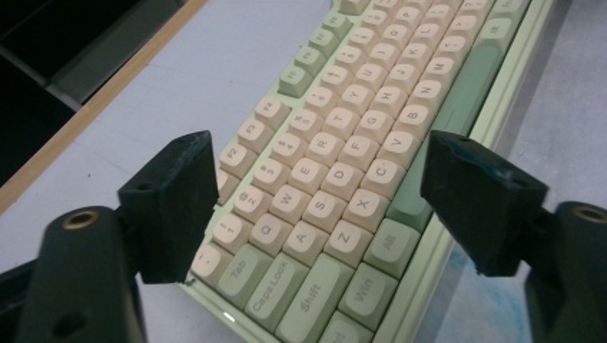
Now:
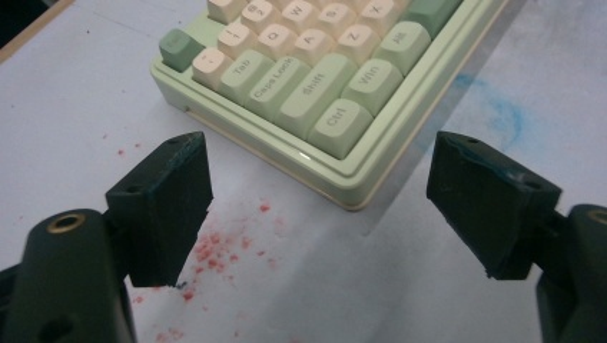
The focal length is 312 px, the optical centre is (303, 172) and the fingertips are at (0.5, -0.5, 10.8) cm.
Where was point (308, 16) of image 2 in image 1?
[297, 205]
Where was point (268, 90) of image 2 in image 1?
[266, 302]
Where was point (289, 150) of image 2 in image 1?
out of view
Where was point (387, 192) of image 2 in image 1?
out of view
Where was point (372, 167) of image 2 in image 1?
out of view
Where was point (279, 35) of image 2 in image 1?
[273, 228]
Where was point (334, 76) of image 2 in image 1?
[331, 287]
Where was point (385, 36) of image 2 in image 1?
[375, 238]
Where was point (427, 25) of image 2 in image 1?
[415, 225]
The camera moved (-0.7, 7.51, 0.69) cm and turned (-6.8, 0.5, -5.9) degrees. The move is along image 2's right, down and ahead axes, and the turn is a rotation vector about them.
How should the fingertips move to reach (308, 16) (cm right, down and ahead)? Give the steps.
In image 1: (297, 205)
Lens distortion: small
With the camera's turn undone = (297, 205) rotated by (6.8, -0.5, 5.9) degrees = (293, 167)
Parallax in y = 167 − 16 = 151 px
Pixels from centre = 167 − 172 = -5 px
Depth = (focal length × move down − pixels from centre × move ahead) ÷ parallax = (312 × 7.51 − (-5) × 0.69) ÷ 151 = (2343.12 − (-3.45)) ÷ 151 = 2346.57 ÷ 151 = 15.5 cm
Right of the camera = (x − centre x) × depth ÷ focal length = (308 − 303) × 15.5 ÷ 312 = 0.2 cm
Down from the camera = (y − centre y) × depth ÷ focal length = (16 − 172) × 15.5 ÷ 312 = -7.8 cm
From the fingertips = (right, down, depth) − fingertips = (0.2, -7.8, 15.5) − (0.5, -0.5, 10.8) = (-0.3, -7.3, 4.7) cm
If I closed now, would that point be between the fingertips? no
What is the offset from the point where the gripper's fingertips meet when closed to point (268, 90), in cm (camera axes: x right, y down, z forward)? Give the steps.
In image 1: (266, 302)
Lens distortion: small
With the camera's turn undone = (266, 302) rotated by (6.8, -0.5, 5.9) degrees = (254, 256)
Parallax in y = 256 − 90 = 166 px
Pixels from centre = 256 − 172 = 84 px
Depth = (focal length × move down − pixels from centre × move ahead) ÷ parallax = (312 × 7.51 − 84 × 0.69) ÷ 166 = (2343.12 − 57.96) ÷ 166 = 2285.16 ÷ 166 = 13.8 cm
Right of the camera = (x − centre x) × depth ÷ focal length = (268 − 303) × 13.8 ÷ 312 = -1.5 cm
Down from the camera = (y − centre y) × depth ÷ focal length = (90 − 172) × 13.8 ÷ 312 = -3.6 cm
From the fingertips = (right, down, depth) − fingertips = (-1.5, -3.6, 13.8) − (0.5, -0.5, 10.8) = (-2.0, -3.1, 3.0) cm
If I closed now, would that point be between the fingertips? no
